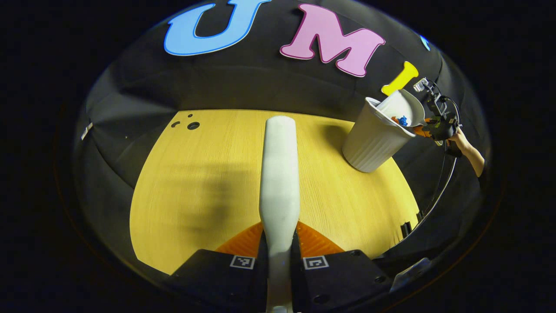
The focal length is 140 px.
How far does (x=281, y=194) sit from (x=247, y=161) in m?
0.33

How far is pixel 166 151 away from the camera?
1.243ft

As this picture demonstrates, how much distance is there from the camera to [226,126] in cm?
50.5

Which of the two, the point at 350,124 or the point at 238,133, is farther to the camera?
the point at 350,124

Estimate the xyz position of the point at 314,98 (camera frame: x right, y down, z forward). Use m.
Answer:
(0.161, -0.300, 0.540)

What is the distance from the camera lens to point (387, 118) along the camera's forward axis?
11.14 inches

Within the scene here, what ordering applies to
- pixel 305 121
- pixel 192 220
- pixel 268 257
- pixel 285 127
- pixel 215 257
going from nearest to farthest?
pixel 215 257
pixel 268 257
pixel 285 127
pixel 192 220
pixel 305 121

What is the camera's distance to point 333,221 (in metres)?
0.32

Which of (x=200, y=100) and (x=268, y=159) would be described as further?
(x=200, y=100)

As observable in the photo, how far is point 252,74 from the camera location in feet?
1.35

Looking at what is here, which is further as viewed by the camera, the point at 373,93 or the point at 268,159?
the point at 373,93

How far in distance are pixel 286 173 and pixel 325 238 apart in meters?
0.08

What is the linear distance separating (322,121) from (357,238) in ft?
1.95

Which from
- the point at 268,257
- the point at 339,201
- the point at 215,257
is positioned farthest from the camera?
the point at 339,201

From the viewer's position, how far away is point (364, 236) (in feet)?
0.96

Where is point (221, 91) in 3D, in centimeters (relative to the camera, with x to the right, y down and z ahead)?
(-22.5, -30.6, 46.3)

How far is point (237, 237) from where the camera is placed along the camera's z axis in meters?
0.10

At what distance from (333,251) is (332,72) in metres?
0.59

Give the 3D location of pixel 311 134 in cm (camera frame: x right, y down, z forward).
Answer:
(13.9, -11.3, 55.4)

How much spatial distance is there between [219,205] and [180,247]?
0.18 m

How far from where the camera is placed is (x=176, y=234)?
22.5 cm

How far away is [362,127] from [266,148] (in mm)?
409

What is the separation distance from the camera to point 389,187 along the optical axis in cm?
43.5
